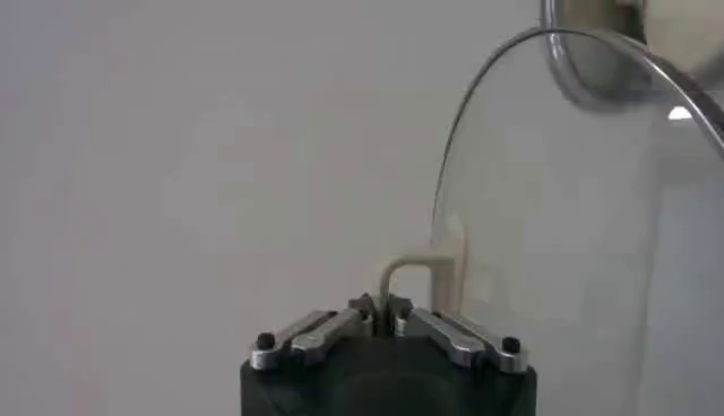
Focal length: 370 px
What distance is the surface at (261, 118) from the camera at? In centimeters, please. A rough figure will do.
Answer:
~54 centimeters
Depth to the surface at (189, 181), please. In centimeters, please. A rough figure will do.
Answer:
~55 centimeters
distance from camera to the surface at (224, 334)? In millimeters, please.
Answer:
~611 millimeters
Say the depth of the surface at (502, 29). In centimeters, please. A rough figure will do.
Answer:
~48 centimeters
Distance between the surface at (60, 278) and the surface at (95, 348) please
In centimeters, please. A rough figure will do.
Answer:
~13 centimeters
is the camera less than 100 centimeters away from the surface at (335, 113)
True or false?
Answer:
True
